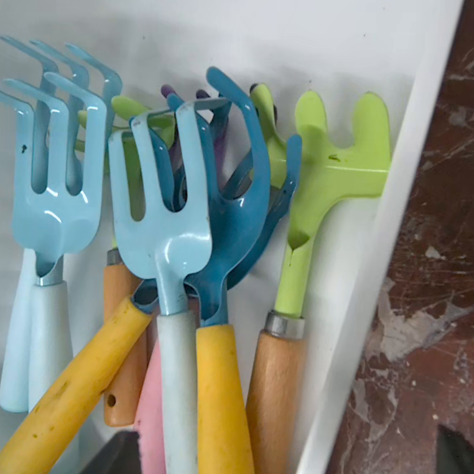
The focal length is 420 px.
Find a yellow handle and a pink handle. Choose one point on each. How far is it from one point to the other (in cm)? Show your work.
Yellow handle: at (45, 433), depth ≈ 19.4 cm
Pink handle: at (149, 415), depth ≈ 20.9 cm
Difference in the image plane ≈ 4.4 cm
Depth difference = 20.9 − 19.4 = 1.5 cm
Distance = √(difference in the image plane² + depth difference²) = √(4.4² + 1.5²) = 4.6 cm
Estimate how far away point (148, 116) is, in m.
0.213
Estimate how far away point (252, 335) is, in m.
0.214
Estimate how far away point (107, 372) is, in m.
0.205
